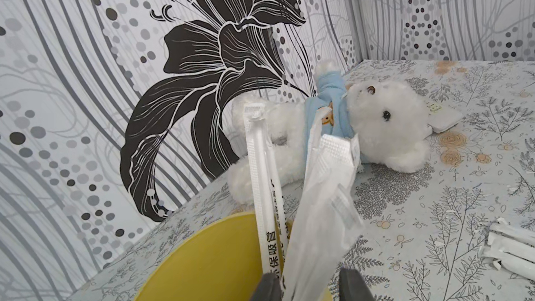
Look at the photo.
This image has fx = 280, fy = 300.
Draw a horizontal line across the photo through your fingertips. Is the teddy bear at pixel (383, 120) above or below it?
above

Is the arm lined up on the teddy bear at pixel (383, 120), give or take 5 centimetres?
no

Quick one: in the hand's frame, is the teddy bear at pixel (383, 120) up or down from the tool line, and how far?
7.4 centimetres down

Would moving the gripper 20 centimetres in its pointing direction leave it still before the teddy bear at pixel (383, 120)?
yes

